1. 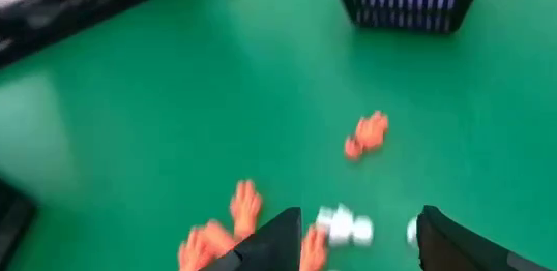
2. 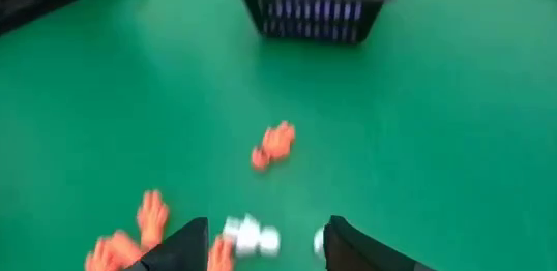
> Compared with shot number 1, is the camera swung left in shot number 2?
No
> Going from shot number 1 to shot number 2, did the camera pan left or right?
Right
